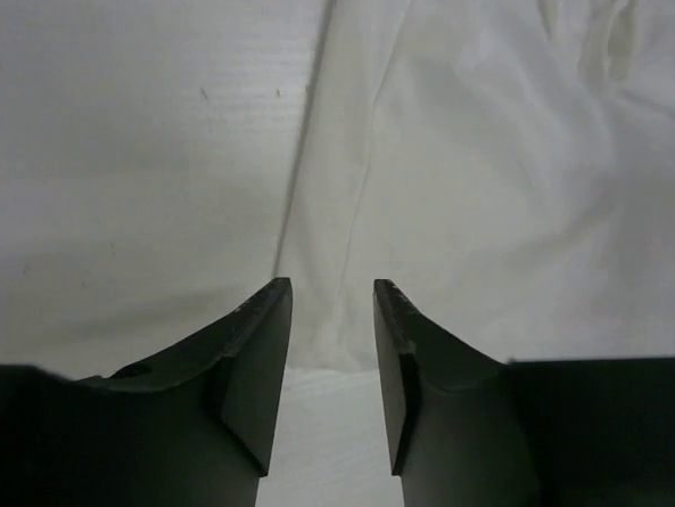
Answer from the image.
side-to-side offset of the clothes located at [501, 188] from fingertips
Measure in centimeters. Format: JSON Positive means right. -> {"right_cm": 8.9}
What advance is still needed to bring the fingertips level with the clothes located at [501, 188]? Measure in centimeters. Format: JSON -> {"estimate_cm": 8.9}
